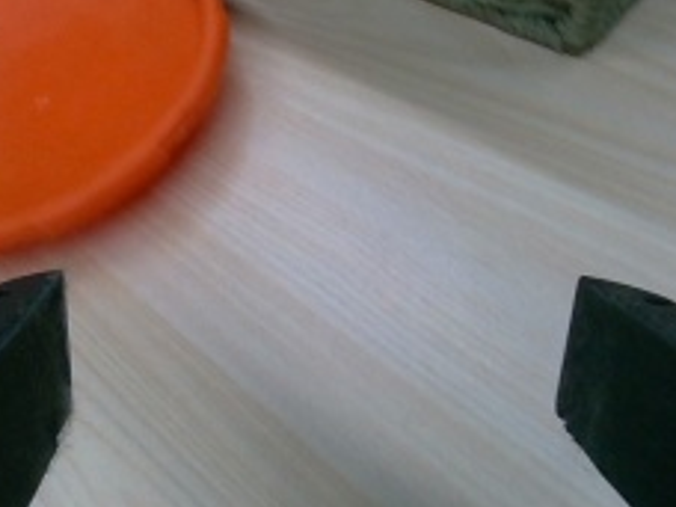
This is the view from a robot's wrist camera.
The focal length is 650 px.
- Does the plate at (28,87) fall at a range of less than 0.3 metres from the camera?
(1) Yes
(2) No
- 1
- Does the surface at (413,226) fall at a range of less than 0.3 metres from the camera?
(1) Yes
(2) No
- 1
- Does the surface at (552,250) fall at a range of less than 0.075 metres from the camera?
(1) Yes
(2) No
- 2
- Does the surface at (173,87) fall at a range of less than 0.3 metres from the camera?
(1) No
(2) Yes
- 2
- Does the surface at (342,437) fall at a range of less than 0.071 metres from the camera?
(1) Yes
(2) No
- 2
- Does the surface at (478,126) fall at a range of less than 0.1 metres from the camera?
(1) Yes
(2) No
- 2
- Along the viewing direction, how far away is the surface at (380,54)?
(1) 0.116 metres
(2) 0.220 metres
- 2
